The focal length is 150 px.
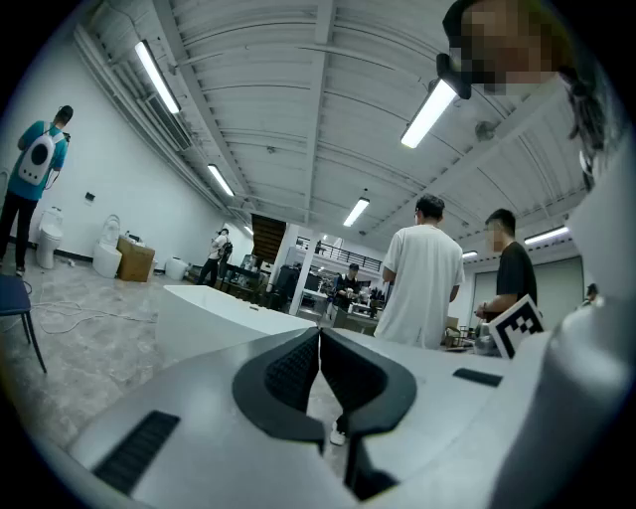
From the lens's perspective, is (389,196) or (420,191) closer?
(420,191)

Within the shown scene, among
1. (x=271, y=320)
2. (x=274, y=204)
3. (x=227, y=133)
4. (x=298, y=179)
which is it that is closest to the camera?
(x=271, y=320)

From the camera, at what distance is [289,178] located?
9.399ft

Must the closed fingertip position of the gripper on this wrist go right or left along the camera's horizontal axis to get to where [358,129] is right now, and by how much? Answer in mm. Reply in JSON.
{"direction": "right", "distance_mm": 492}

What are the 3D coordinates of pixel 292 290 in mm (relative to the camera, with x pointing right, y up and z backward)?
(-706, -1038, -4170)

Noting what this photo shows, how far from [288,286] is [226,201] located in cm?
348.6

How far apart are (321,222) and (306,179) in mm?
2058

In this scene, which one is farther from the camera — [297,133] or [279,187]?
[279,187]

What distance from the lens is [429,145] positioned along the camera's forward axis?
1320 millimetres

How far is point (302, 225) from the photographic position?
451.5cm

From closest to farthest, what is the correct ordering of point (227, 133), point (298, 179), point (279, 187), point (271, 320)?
point (271, 320)
point (227, 133)
point (298, 179)
point (279, 187)

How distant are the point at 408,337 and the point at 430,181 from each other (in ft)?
7.578

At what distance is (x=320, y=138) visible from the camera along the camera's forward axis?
177.7 cm

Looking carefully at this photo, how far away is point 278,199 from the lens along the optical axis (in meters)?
3.841

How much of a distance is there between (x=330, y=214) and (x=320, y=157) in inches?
74.03

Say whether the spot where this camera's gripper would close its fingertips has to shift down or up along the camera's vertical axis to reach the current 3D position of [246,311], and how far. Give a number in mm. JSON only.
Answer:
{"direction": "down", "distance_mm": 594}

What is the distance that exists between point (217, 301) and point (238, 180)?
2741mm

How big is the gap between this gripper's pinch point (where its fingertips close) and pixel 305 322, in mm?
1639

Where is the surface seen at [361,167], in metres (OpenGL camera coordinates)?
(0.683, 1.359, -2.097)

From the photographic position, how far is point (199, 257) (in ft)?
14.185

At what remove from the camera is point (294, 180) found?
289.5 cm

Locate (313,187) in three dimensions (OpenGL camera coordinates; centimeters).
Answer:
(-8.2, 140.8, -298.2)

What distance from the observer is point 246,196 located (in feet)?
11.593

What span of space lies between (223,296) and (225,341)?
0.790 meters

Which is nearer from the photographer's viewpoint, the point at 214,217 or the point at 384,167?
the point at 384,167

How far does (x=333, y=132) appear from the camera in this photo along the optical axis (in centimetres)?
163.4

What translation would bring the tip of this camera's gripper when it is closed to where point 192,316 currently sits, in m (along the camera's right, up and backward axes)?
(-0.977, -0.430, -0.803)
